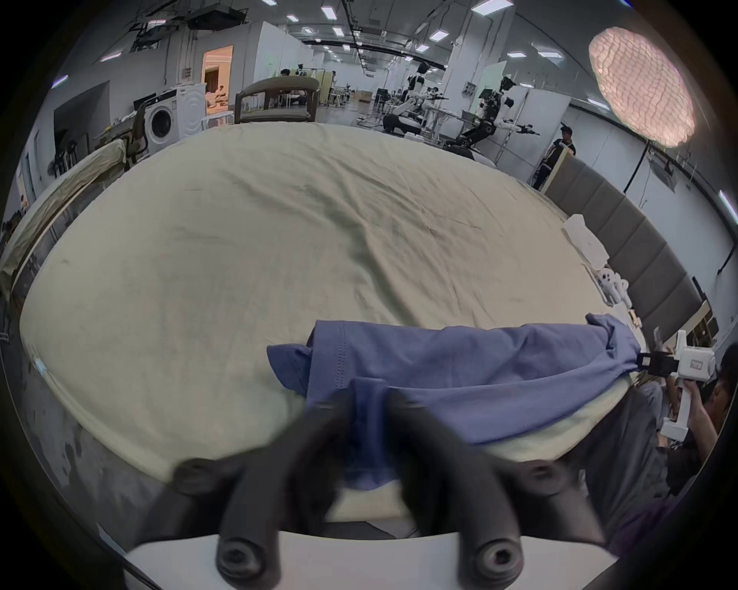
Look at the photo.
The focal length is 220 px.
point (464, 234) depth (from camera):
33.1 centimetres
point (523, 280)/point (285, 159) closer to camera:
point (523, 280)
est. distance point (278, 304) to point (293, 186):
23.8 centimetres
